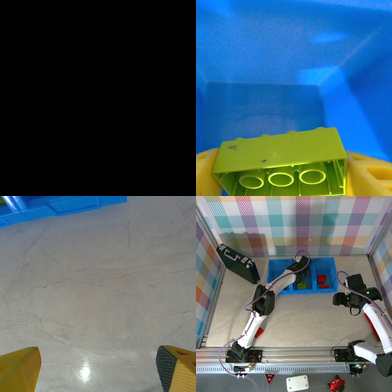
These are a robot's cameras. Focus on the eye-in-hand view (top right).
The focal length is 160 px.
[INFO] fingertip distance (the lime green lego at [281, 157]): 2.1 centimetres
